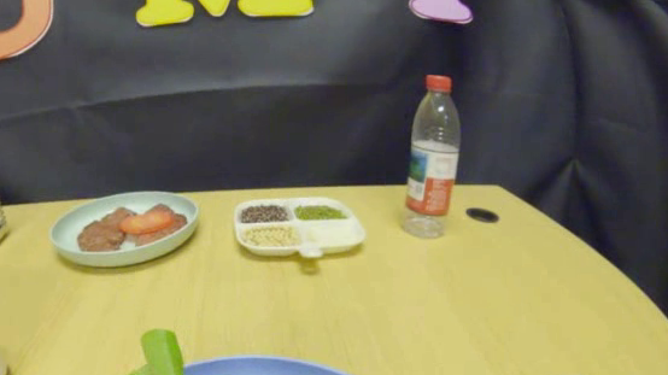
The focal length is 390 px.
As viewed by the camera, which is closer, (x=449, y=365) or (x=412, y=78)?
(x=449, y=365)

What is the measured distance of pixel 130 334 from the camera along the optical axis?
0.277 m

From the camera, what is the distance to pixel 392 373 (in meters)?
0.268

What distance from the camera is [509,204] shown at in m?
0.678

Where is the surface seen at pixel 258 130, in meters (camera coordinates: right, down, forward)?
(-0.146, -0.132, 0.772)

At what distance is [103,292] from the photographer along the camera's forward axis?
333mm

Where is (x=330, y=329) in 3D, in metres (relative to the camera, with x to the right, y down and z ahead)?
(0.004, 0.137, 0.315)

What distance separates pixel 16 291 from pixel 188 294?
0.682ft

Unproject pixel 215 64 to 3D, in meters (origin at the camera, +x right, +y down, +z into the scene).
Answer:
(-0.213, -0.287, 0.716)

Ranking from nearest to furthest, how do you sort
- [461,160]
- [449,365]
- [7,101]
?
[449,365]
[7,101]
[461,160]

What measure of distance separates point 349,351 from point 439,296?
134 mm

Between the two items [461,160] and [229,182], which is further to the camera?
[461,160]

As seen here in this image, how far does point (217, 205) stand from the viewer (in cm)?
59.1

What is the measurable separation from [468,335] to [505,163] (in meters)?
0.718

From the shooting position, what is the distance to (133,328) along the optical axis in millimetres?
284

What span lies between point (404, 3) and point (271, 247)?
2.260ft

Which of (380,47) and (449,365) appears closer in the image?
(449,365)

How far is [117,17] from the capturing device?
2.069 feet

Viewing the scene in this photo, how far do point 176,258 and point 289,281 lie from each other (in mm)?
142

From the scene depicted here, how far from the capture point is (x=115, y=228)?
457mm

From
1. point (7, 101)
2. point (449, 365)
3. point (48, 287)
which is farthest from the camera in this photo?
point (7, 101)

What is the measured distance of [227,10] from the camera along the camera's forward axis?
2.283ft

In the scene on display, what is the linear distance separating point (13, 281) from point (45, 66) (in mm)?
545
